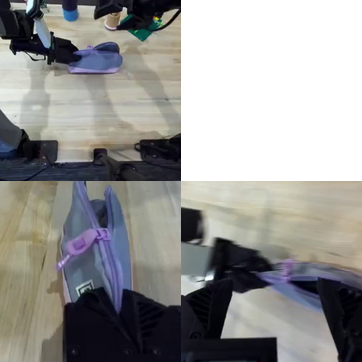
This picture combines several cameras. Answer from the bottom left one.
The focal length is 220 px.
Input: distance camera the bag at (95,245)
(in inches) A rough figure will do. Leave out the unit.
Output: 8
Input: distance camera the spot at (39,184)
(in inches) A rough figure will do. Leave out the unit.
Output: 16
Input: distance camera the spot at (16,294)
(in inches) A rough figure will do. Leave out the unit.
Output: 10
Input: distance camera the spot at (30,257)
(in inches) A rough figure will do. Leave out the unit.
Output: 12
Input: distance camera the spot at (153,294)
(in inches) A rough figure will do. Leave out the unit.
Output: 12
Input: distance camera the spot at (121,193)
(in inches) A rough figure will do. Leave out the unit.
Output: 17
